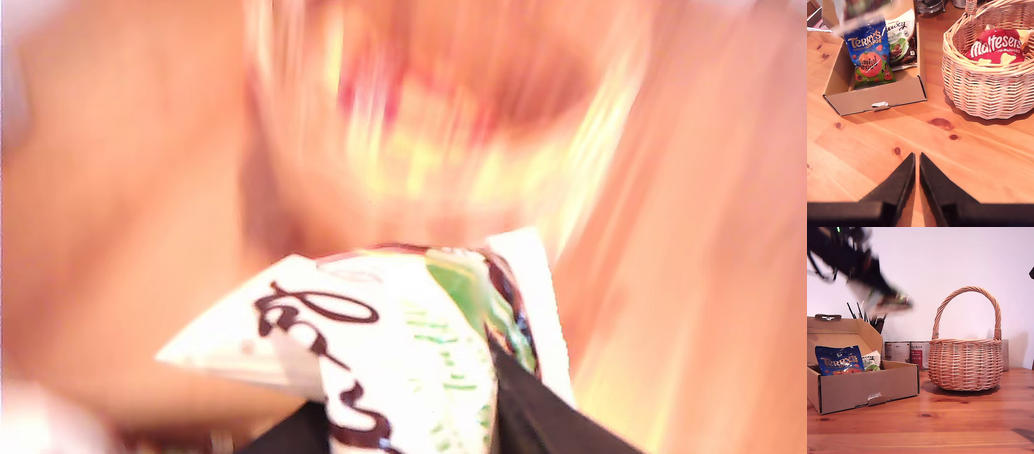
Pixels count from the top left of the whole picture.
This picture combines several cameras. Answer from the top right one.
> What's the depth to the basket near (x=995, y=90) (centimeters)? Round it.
30 cm
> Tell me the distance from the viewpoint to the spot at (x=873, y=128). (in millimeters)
425 mm
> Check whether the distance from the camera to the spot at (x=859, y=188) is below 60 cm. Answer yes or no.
Yes
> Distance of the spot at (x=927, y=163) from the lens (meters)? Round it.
0.11 m
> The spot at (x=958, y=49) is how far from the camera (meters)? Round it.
0.40 m
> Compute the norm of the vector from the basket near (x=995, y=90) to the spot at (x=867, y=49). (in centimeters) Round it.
30 cm
